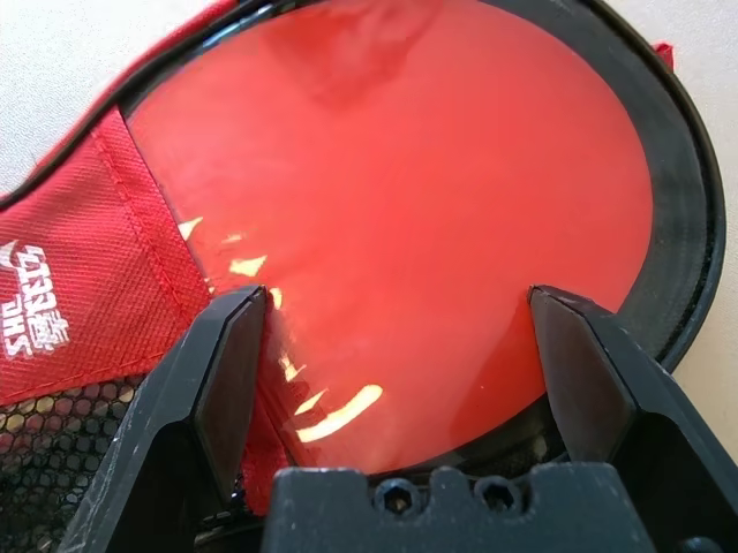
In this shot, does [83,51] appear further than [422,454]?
Yes

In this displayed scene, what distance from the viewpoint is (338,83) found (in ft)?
0.491

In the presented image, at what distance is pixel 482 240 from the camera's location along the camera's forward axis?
0.433ft

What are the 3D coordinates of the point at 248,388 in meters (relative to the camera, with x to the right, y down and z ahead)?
(-0.026, 0.026, 0.103)

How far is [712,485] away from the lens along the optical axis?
6.3 cm

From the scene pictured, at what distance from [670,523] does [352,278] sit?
8.5 cm

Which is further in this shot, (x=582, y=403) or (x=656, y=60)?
(x=656, y=60)

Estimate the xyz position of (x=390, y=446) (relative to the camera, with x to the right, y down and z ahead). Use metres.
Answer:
(0.007, 0.042, 0.113)

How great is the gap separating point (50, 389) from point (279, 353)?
5.5 cm

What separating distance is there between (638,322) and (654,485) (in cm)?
5.7

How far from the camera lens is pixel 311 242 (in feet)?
0.425

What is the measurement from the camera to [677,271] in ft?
0.421

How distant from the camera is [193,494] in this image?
0.258 ft

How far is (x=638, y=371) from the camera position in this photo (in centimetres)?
8.1

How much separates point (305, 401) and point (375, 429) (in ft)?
0.063

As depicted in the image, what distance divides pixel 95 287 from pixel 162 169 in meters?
0.040

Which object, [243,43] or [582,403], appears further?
[243,43]

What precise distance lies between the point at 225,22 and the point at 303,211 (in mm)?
78

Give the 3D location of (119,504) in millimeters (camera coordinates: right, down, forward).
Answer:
(-33, 31, 60)

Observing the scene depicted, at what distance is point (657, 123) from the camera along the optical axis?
0.482 feet

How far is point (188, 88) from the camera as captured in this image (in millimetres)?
146
